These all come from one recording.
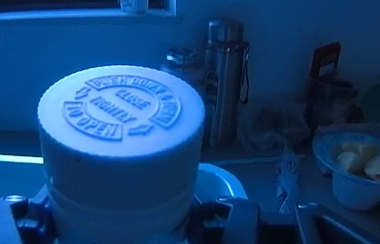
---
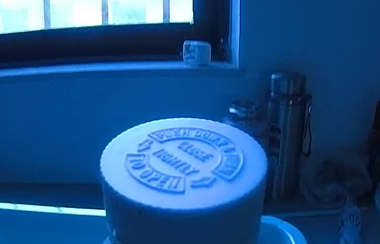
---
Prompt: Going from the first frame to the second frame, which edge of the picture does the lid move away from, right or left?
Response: left

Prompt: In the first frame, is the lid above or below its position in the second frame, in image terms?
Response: above

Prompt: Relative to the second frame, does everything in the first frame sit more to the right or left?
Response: left

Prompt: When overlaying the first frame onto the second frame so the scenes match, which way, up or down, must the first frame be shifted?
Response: down

